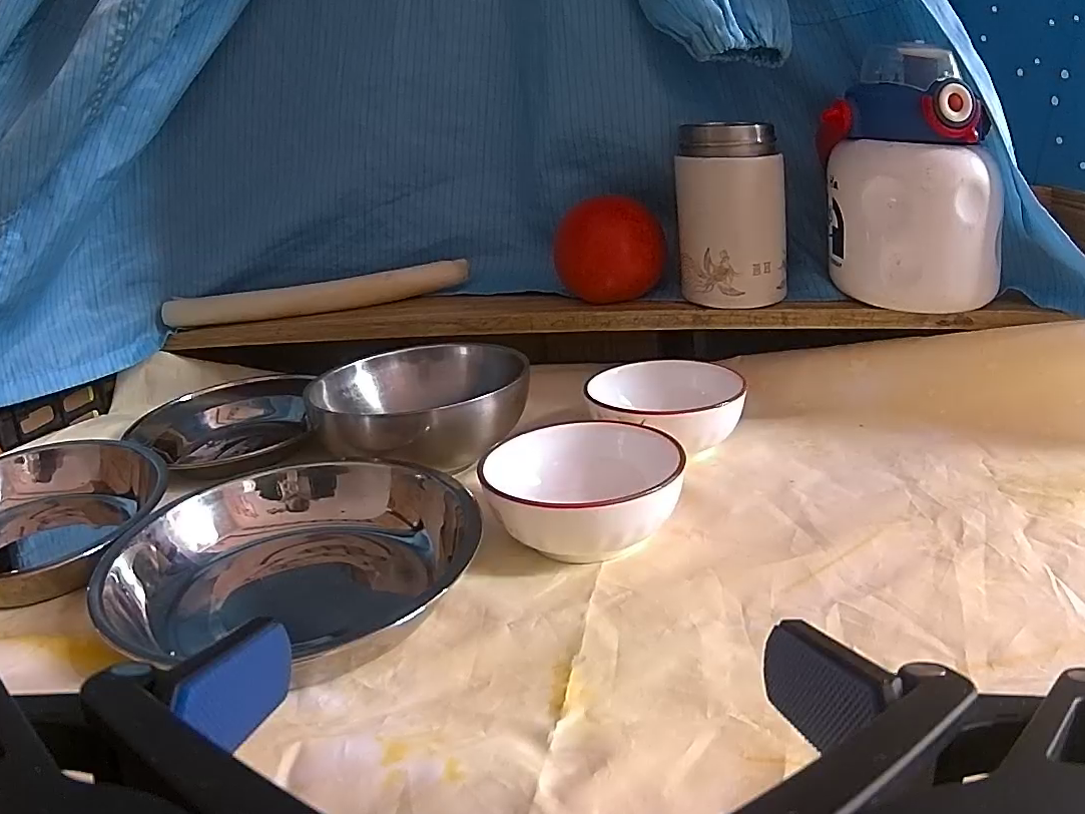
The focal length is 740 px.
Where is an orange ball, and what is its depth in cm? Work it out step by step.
Location: (609, 249)
Edges: (553, 249), (665, 249)
Size in the image = 665 − 553 = 112 px
Actual size ≈ 7.0 cm
Depth = focal length × actual size ÷ size in the image = 740 × 7.0 ÷ 112 = 46.2 cm
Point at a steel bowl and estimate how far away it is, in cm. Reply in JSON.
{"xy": [8, 534], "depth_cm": 33.9}
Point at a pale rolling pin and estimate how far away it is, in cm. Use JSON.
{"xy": [393, 285], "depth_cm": 50.6}
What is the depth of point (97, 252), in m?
0.47
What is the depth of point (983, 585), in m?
0.25
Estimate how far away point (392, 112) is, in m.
0.49
